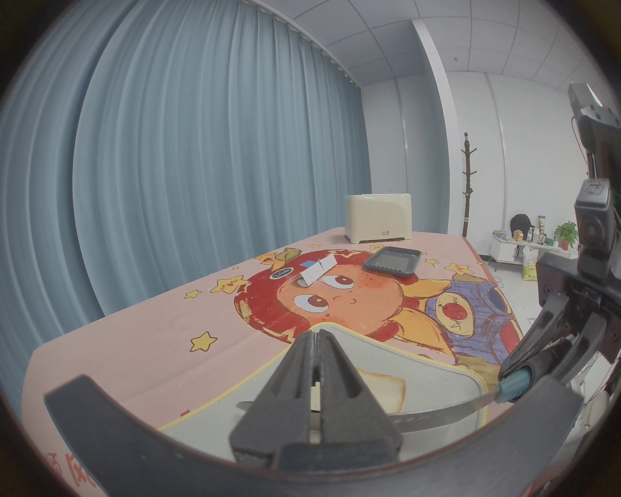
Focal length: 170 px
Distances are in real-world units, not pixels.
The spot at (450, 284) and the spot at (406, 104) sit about 3.03 m from each other.
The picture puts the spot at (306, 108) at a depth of 1.27 m.
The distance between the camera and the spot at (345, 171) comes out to 1.92 m.
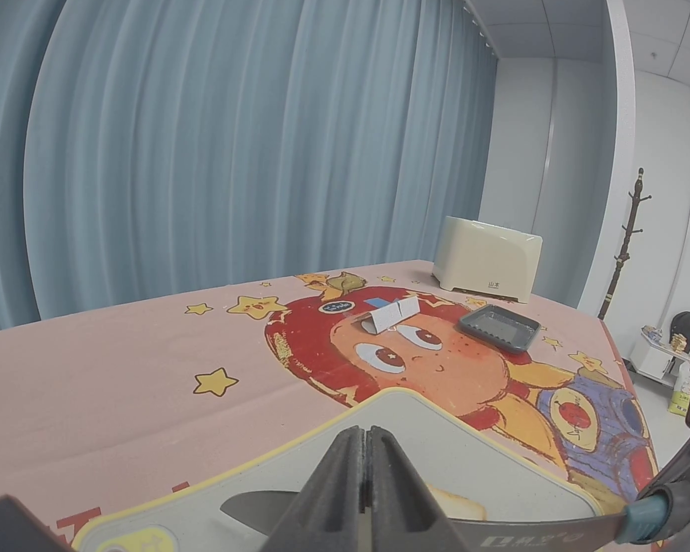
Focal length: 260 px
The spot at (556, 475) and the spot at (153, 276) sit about 1.00 m from each other.
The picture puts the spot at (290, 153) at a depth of 0.97 m.
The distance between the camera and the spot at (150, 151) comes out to 0.64 m.
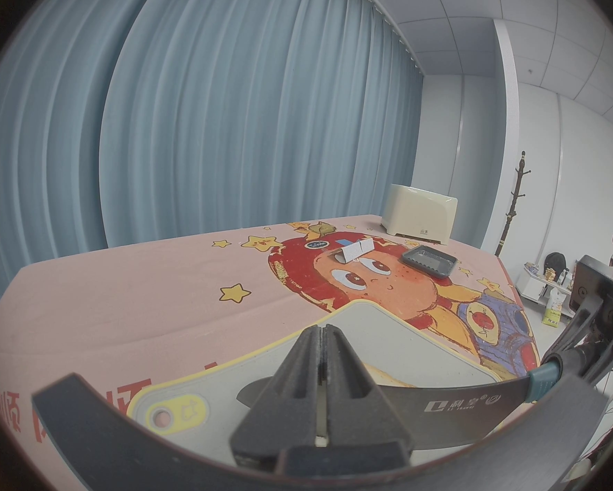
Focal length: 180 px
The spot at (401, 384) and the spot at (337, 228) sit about 0.45 m from each other.
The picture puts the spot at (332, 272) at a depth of 0.28 m.
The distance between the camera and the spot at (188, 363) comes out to 0.11 m.
